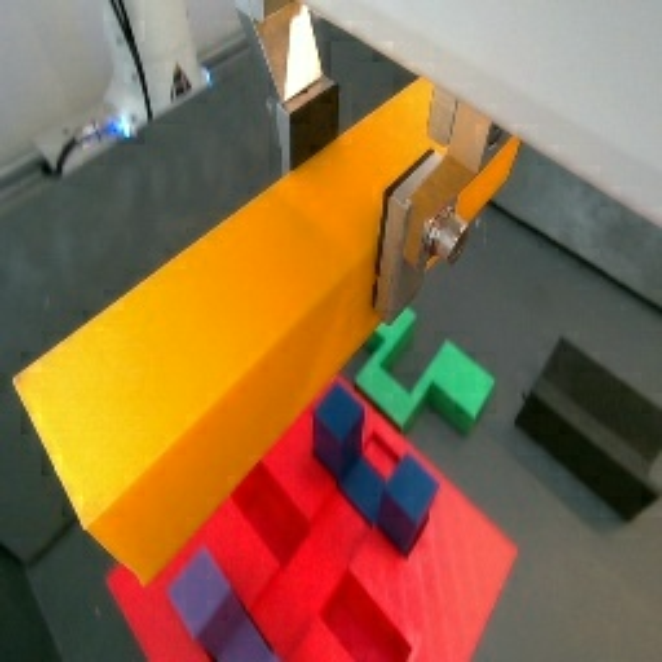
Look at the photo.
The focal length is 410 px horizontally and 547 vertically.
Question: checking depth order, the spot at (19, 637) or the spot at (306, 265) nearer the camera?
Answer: the spot at (306, 265)

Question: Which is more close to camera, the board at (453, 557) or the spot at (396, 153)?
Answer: the spot at (396, 153)

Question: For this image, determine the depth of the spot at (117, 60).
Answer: about 532 mm

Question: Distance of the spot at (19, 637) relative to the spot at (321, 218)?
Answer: about 344 mm

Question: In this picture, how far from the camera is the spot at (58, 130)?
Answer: about 712 mm

